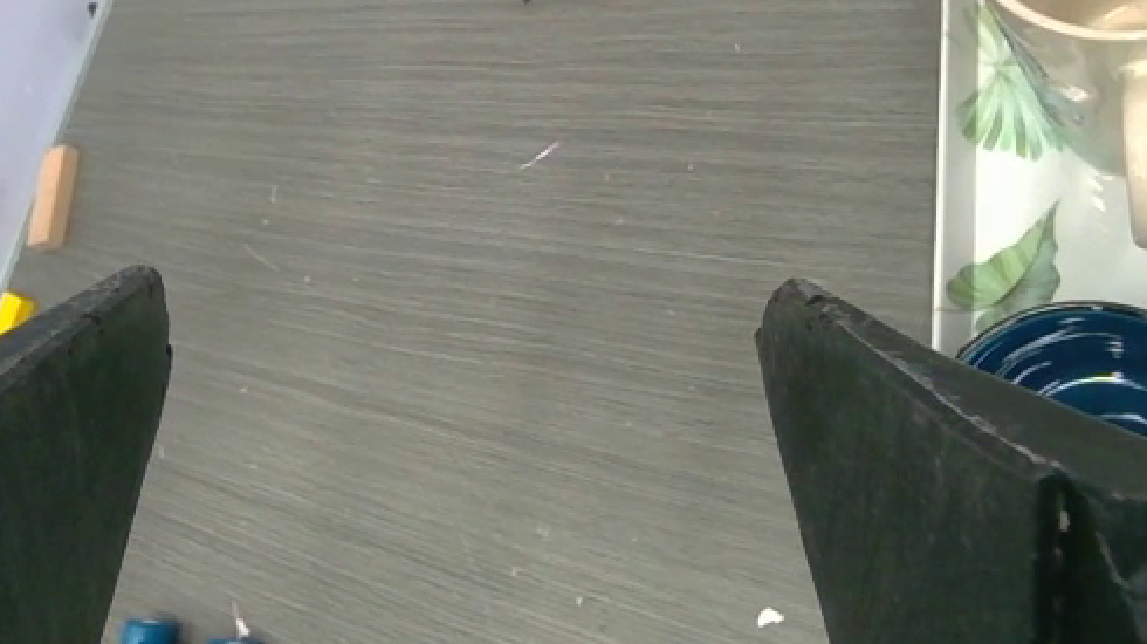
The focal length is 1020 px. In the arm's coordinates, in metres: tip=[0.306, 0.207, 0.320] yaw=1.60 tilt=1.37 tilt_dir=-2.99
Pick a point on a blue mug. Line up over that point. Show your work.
Blue mug: at (1110, 359)
Going straight down, the gripper lands at: (895, 530)
Offset right in the image ≈ 0.084 m
Offset up in the image ≈ 0.036 m
Image right, in the arm's axes = (cos(yaw), sin(yaw)) = (cos(1.60), sin(1.60)) = (-0.029, 1.000)
Image up, in the arm's axes = (-sin(yaw), cos(yaw)) = (-1.000, -0.029)
Move = offset right × image right + offset up × image up = 0.084 × (-0.029, 1.000) + 0.036 × (-1.000, -0.029) = (-0.038, 0.083) m
New position = tip + move = (0.306, 0.207) + (-0.038, 0.083) = (0.268, 0.290) m
Distance to move = √((-0.038)² + 0.083²) = 0.091 m
Lined up to begin with (within 0.02 m)? 0.091 ≥ 0.02, so no
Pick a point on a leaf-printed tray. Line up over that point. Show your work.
Leaf-printed tray: at (1035, 247)
Going straight down, the gripper lands at: (895, 530)
Offset right in the image ≈ 0.071 m
Offset up in the image ≈ 0.096 m
Image right, in the arm's axes = (cos(yaw), sin(yaw)) = (cos(1.60), sin(1.60)) = (-0.029, 1.000)
Image up, in the arm's axes = (-sin(yaw), cos(yaw)) = (-1.000, -0.029)
Move = offset right × image right + offset up × image up = 0.071 × (-0.029, 1.000) + 0.096 × (-1.000, -0.029) = (-0.098, 0.068) m
New position = tip + move = (0.306, 0.207) + (-0.098, 0.068) = (0.208, 0.275) m
Distance to move = √((-0.098)² + 0.068²) = 0.119 m
Lined up to begin with (within 0.02 m)? 0.119 ≥ 0.02, so no
